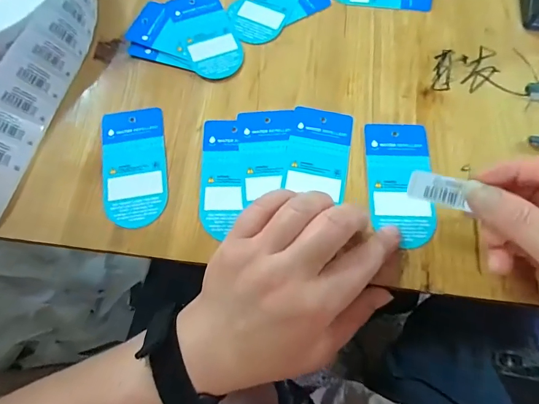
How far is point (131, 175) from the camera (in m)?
0.288
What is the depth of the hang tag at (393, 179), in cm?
28.2
